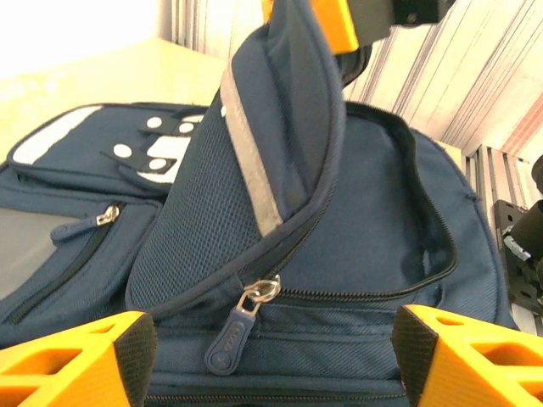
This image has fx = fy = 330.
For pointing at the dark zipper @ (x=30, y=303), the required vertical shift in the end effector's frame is down.
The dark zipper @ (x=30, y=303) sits 16.1 cm from the gripper's fingertips.
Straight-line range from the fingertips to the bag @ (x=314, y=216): 3.8 cm.
